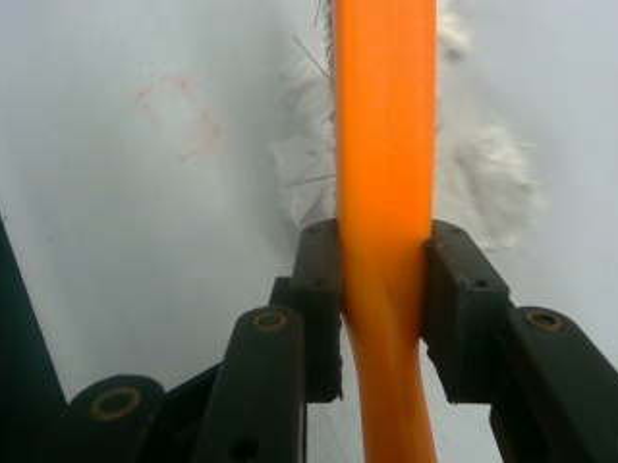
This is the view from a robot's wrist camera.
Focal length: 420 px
Depth of the brush at 385,145 from the viewer?
Options: 0.8 inches | 3.5 inches | 0.4 inches | 1.7 inches
3.5 inches
Let me know the depth of the spot at 302,70.
Options: 4.5 inches | 3.2 inches | 6.3 inches | 8.9 inches
8.9 inches
What's the distance to the spot at 49,415 from the camera position?
Options: 13.3 inches | 8.2 inches
8.2 inches
What's the z-distance of the spot at 346,56 from the camera?
Options: 1.0 inches | 0.5 inches | 1.8 inches | 3.4 inches
3.4 inches
What is the distance between the camera and the spot at 559,249?
Options: 4.1 inches | 8.1 inches
8.1 inches
depth from camera for the spot at 464,199
Options: 8.2 inches | 18.1 inches
8.2 inches
What's the distance from my viewpoint to the spot at 296,120?
Options: 4.2 inches | 8.7 inches
8.7 inches
